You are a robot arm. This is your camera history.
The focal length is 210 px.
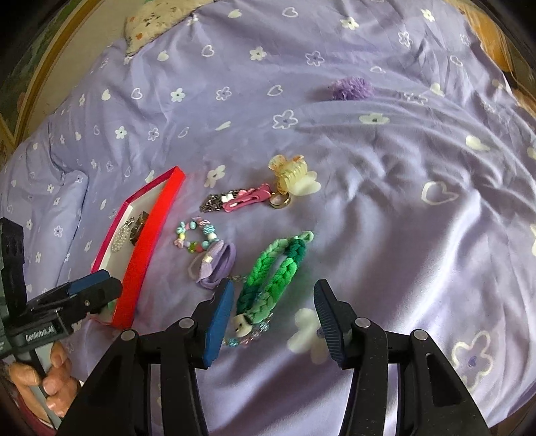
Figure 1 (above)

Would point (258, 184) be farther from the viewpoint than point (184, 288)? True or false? True
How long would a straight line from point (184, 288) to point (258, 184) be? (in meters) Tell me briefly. Looks like 0.144 m.
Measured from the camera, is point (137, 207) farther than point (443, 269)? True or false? True
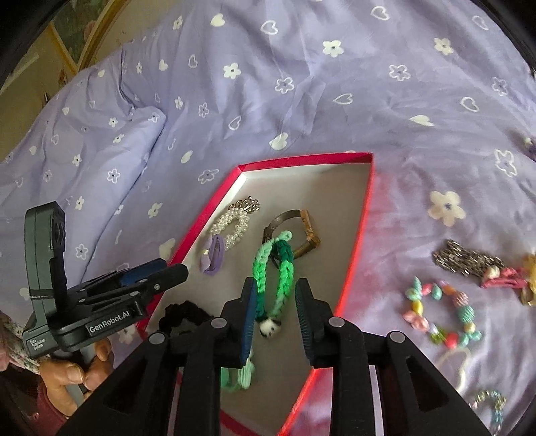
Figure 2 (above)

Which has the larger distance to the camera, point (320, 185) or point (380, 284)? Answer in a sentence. Point (320, 185) is more distant.
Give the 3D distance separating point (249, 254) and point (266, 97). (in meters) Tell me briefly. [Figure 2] Around 0.351 m, point to point.
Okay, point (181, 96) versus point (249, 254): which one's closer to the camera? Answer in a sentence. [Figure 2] Point (249, 254) is closer.
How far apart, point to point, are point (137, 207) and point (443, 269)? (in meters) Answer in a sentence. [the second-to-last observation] My estimate is 0.517 m.
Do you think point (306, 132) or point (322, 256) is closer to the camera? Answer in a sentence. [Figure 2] That's point (322, 256).
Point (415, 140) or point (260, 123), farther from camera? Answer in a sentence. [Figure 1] I'd go with point (260, 123).
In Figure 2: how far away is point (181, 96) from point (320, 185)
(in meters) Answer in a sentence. The distance is about 0.541 m.
